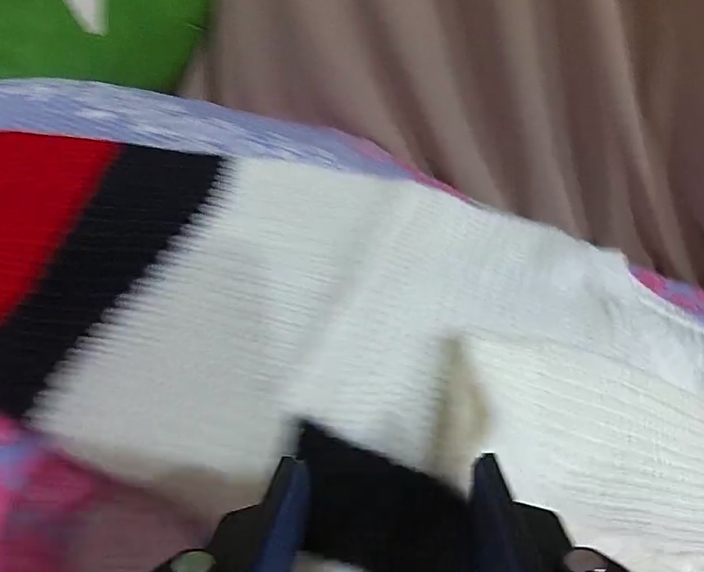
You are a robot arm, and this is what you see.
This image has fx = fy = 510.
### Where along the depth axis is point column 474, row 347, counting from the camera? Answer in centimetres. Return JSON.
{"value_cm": 17.5}

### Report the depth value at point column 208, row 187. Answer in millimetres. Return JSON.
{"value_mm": 205}

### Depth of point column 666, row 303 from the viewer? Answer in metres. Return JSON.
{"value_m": 0.246}

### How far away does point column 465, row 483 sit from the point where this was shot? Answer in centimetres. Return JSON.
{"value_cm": 14.4}

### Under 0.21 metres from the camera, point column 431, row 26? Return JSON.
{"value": false}

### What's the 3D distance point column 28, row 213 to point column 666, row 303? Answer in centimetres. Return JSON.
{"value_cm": 32.1}

